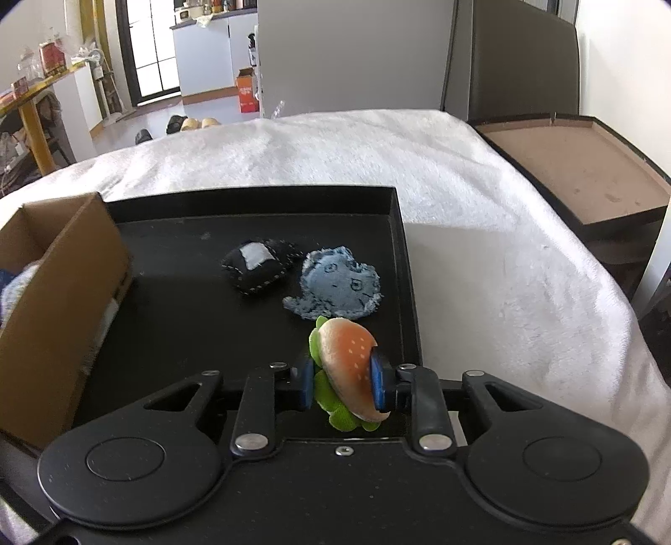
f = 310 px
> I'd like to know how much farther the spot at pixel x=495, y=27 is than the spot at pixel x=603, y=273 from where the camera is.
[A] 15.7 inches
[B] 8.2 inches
[B] 8.2 inches
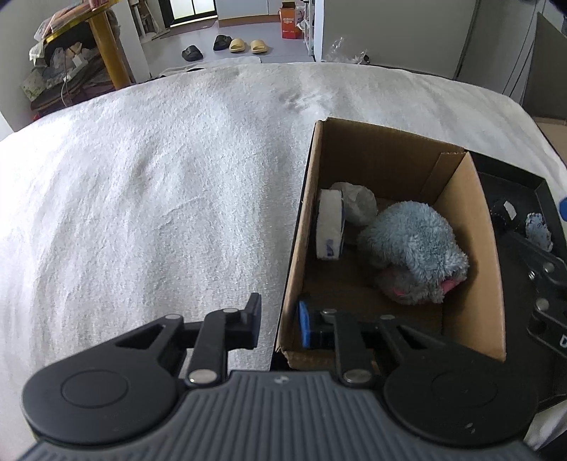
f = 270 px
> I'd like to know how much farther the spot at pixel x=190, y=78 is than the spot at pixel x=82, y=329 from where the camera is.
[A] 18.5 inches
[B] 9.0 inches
[B] 9.0 inches
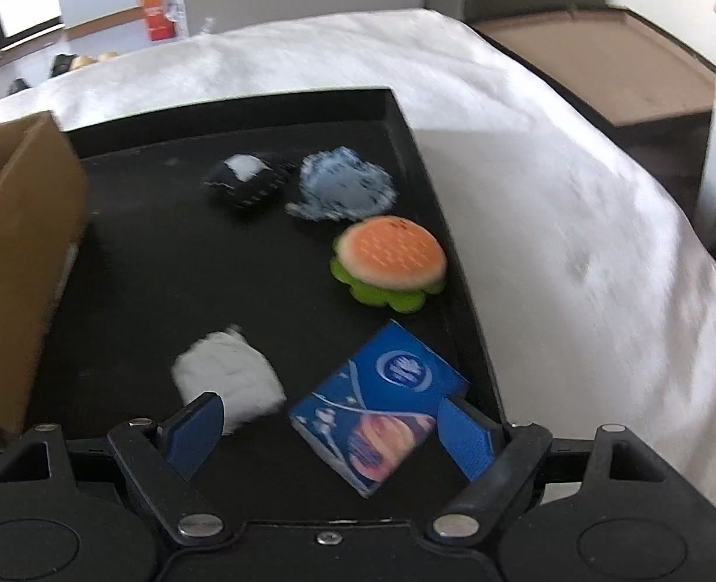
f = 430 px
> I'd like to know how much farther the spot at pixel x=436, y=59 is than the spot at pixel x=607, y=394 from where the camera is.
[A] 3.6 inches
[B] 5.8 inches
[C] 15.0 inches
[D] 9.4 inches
[D] 9.4 inches
